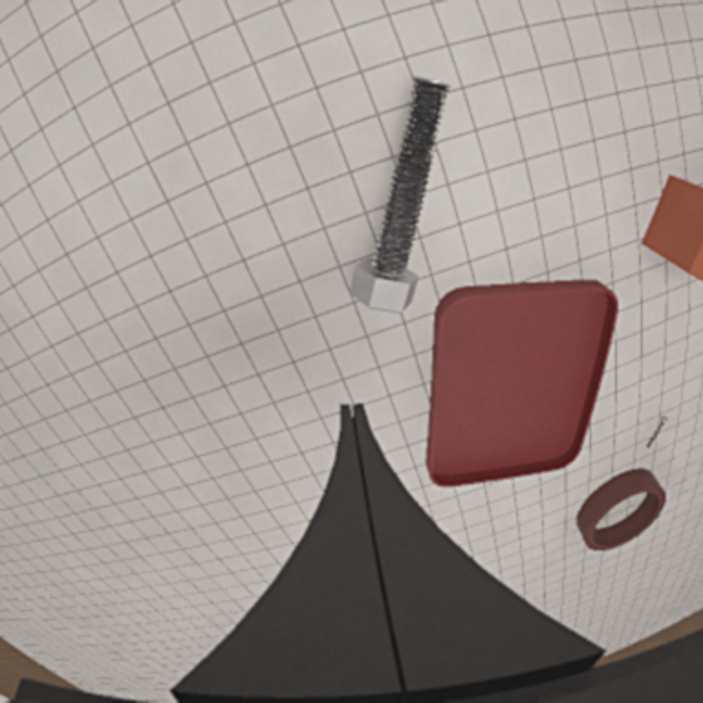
aligned with the bolt seen at (405, 202) within 3 cm?
A: Yes B: No
Answer: B
In the wrist camera image, does the gripper need to move up or down to point straight at the block seen at (702, 235)?
A: down B: up
Answer: B
How far does the hand have to reach forward to get level with the bolt seen at (405, 202)?
A: 13.9 cm B: 9.4 cm
Answer: A
Does aligning the hand with the tray seen at (515, 378) involve moving right?
A: Yes B: No
Answer: A
How far to go forward till I'm level with the block seen at (702, 235)?
A: 7.0 cm B: 11.4 cm
Answer: B
What's the distance from the claw tips to the point at (17, 449)?
A: 54.8 cm B: 20.9 cm C: 12.9 cm D: 33.9 cm
Answer: D
